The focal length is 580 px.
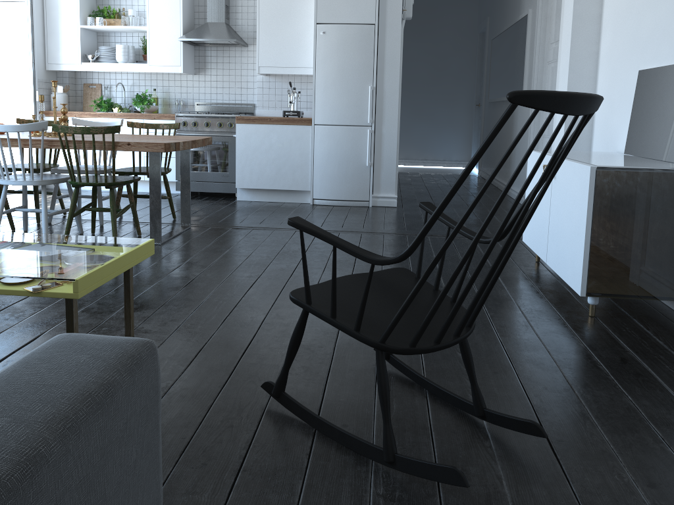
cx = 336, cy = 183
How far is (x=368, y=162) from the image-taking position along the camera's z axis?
5.78 m

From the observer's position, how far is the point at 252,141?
5910mm

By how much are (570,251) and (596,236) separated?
4537mm

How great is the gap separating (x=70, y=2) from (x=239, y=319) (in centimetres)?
520

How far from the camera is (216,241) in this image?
417 cm

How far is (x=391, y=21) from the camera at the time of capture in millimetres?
5709

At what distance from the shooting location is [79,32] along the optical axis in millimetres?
6405

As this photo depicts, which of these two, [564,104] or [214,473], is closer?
[564,104]

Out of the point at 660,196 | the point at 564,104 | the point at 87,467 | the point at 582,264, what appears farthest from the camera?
the point at 660,196

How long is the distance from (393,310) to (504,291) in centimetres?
159

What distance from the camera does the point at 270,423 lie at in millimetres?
1762

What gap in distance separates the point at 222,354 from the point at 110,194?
2.06 meters

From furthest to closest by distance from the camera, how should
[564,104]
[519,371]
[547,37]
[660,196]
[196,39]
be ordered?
[660,196], [196,39], [547,37], [519,371], [564,104]

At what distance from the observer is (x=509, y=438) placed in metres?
1.71

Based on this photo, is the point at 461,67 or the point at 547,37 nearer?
the point at 547,37

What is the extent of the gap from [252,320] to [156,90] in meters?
4.83

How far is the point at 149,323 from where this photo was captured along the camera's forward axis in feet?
8.37

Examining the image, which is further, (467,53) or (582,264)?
(467,53)

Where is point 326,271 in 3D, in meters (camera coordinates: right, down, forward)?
(-0.06, 0.53, 3.46)

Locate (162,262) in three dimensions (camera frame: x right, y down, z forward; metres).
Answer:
(-1.07, 0.49, 3.58)

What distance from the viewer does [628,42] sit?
3649mm

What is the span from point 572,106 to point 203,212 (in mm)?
4432

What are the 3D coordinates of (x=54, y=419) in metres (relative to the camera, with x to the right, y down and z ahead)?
(-0.42, 0.35, 0.86)
